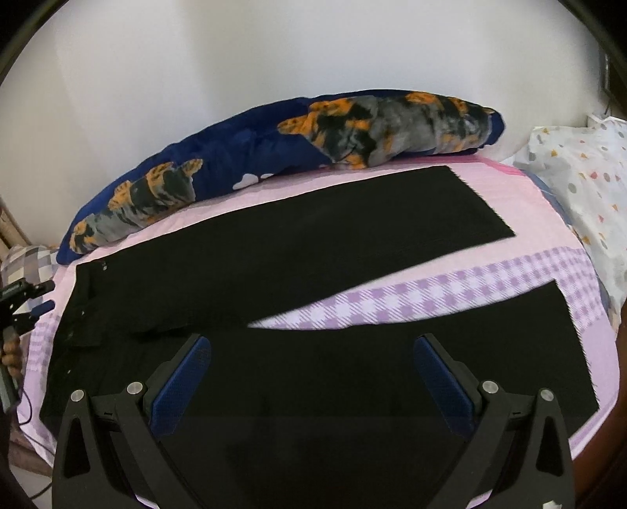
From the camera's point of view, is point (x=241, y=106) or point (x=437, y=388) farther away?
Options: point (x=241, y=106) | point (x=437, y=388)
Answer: point (x=241, y=106)
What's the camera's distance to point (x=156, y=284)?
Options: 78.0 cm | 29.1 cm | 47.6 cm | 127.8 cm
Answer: 29.1 cm
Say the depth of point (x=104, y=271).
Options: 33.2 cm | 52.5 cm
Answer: 33.2 cm
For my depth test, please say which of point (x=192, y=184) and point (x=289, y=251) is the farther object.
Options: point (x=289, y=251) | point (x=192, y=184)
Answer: point (x=192, y=184)
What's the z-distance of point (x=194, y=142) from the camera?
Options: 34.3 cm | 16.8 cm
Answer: 34.3 cm
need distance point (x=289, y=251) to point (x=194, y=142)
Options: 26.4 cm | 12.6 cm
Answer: 26.4 cm
